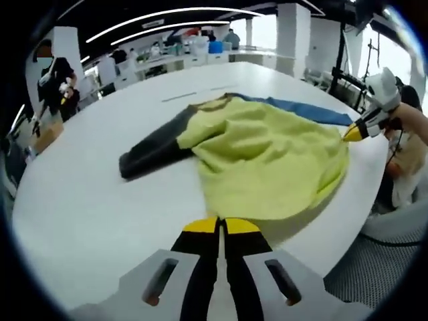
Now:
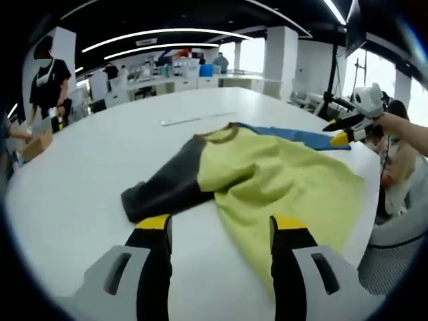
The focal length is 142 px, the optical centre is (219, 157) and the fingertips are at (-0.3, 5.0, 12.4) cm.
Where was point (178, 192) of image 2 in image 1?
[160, 150]
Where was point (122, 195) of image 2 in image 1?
[119, 160]
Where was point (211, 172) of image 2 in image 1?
[191, 133]
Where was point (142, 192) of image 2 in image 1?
[132, 153]
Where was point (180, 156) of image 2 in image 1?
[169, 122]
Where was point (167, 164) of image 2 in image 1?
[157, 129]
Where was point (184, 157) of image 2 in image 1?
[172, 123]
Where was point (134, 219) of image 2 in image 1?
[127, 175]
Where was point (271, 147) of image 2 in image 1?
[254, 111]
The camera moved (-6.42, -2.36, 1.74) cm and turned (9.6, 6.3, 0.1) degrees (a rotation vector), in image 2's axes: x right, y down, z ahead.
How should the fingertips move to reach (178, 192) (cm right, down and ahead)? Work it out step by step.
Match in image 1: (160, 150)
Lens distortion: small
Without the rotation = (160, 150) rotated by (-9.6, -6.3, -0.1) degrees = (140, 174)
Disparity in x = 140 - 178 = -38 px
Pixels from centre = 140 - 219 = -79 px
Depth = (focal length * move right - pixels from centre * move ahead) / disparity = (142 * (-6.42) - (-79) * 1.74) / (-38) = (-911.64 - (-137.46)) / (-38) = -774.18 / (-38) = 20.4 cm
Right of the camera: about -6.3 cm
Down from the camera: about 5.3 cm
From the fingertips = (right, down, depth) - fingertips = (-6.3, 5.3, 20.4) - (-0.3, 5.0, 12.4) = (-6.0, 0.3, 8.0) cm
Is that point where the fingertips would close? no
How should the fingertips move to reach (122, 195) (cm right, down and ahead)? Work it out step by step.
Match in image 1: (119, 160)
Lens distortion: too large to triangulate
Estimated depth: about 18.7 cm
Right of the camera: about -16.0 cm
Down from the camera: about 6.3 cm
From the fingertips = (right, down, depth) - fingertips = (-16.0, 6.3, 18.7) - (-0.3, 5.0, 12.4) = (-15.7, 1.3, 6.3) cm
Is that point where the fingertips would close? no
